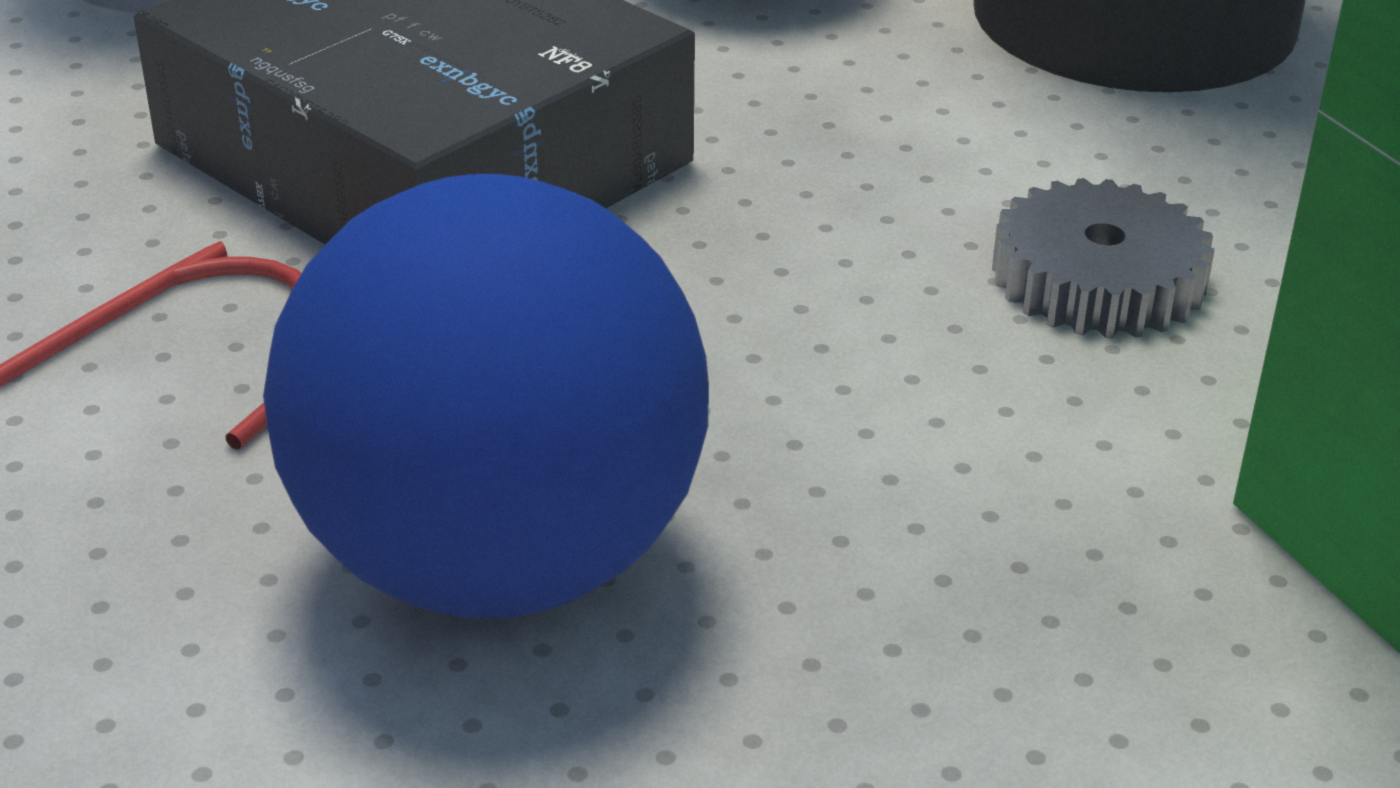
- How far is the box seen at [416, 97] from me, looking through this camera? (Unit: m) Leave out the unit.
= 0.390
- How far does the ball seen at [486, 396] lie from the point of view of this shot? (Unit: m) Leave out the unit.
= 0.280
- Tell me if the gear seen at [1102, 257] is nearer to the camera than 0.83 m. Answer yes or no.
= yes
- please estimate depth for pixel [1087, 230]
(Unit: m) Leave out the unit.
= 0.397
